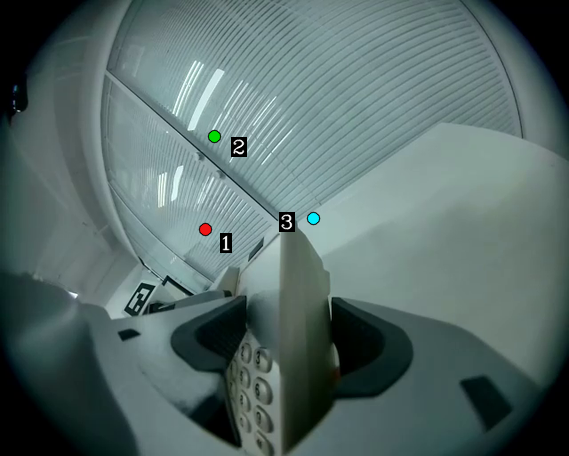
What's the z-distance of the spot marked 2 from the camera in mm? Approx. 390 millimetres
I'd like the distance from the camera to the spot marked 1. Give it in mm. Approx. 703 millimetres
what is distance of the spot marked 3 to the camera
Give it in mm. Approx. 445 millimetres
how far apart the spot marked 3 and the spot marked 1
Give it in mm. Approx. 609 millimetres
